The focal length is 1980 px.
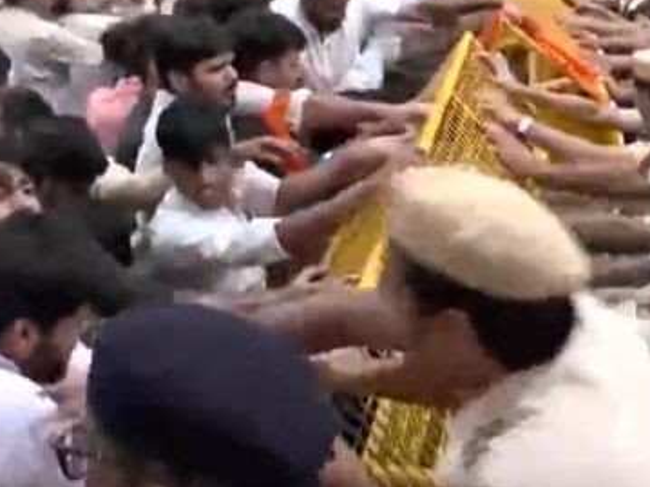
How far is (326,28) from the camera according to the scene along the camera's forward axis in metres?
8.04

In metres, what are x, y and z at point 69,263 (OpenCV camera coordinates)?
(-0.44, 0.03, 3.37)

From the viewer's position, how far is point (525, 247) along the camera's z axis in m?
2.75

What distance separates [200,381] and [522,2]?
6.42 meters

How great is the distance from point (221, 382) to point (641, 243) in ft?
11.2

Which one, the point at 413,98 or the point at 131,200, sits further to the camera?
the point at 413,98

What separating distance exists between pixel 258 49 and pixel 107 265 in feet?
10.5

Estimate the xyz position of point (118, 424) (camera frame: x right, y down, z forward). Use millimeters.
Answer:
(-226, 199, 2163)

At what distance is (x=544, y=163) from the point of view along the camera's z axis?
5.64 meters

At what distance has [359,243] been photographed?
4.83 m

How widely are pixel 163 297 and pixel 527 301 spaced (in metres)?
1.19

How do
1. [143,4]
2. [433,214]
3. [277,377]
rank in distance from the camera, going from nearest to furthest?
[277,377]
[433,214]
[143,4]

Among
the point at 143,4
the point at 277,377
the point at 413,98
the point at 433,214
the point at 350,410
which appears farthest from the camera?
the point at 143,4

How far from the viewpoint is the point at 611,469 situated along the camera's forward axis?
2729mm

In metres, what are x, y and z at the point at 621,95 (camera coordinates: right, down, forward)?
(1.10, -0.55, 7.37)

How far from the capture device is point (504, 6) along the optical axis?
25.0ft

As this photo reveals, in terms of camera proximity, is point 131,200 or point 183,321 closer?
point 183,321

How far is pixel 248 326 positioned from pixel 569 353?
755 mm

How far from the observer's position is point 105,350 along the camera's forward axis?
221 centimetres

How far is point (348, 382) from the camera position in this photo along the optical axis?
3.31m

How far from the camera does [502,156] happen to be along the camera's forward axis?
5581mm

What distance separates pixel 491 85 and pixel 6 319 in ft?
10.6

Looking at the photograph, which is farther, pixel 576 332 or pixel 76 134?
pixel 76 134
